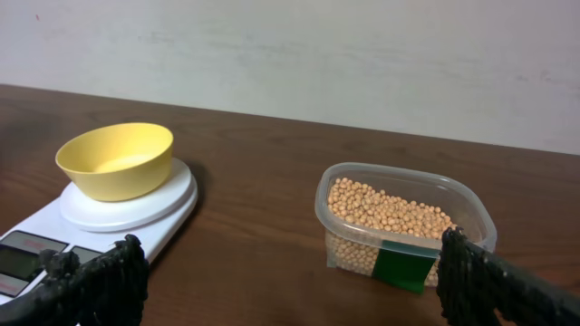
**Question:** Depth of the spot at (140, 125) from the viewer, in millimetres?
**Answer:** The spot at (140, 125) sits about 376 mm away.

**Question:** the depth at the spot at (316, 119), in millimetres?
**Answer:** It's 623 mm away.

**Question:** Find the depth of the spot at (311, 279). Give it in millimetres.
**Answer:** It's roughly 288 mm from the lens.

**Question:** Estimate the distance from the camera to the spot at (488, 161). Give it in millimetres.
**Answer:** Somewhere near 495 mm.

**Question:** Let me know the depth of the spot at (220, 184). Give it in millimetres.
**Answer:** It's about 422 mm away.

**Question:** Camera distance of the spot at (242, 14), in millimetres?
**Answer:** It's 544 mm away.

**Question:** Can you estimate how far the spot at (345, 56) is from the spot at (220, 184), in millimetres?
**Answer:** Roughly 330 mm.

